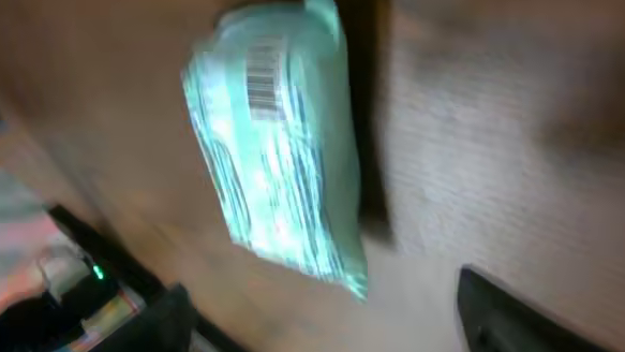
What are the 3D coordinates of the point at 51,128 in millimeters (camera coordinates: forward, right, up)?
(383, -289, 53)

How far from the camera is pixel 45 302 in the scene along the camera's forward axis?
1.577ft

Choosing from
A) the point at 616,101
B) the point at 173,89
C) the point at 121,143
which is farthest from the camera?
the point at 121,143

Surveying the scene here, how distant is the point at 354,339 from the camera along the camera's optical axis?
9.28 inches

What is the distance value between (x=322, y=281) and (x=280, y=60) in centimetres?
15.3

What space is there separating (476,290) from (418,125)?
5.8 centimetres

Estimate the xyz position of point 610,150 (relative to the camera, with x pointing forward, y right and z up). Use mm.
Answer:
(90, 78, 7)

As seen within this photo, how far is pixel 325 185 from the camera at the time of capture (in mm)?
120

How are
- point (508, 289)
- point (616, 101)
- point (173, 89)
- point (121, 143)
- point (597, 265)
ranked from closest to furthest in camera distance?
point (616, 101) < point (597, 265) < point (508, 289) < point (173, 89) < point (121, 143)

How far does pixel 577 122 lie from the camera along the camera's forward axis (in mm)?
91

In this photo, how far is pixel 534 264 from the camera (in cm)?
12.2

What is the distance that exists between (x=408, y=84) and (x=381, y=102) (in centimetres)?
1.3

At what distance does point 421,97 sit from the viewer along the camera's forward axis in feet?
0.369

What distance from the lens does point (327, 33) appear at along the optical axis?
0.352ft

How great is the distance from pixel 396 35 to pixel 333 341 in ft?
0.734

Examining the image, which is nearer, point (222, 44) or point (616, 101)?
point (616, 101)

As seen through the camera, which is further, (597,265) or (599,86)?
(597,265)

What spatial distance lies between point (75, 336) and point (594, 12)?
60.7cm

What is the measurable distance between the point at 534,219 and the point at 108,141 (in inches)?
12.42

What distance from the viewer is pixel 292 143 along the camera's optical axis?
4.44 inches

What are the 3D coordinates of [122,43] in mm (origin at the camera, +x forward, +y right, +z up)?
(201, -110, 77)

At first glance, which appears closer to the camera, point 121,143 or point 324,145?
point 324,145

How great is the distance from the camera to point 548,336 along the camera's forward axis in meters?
0.059
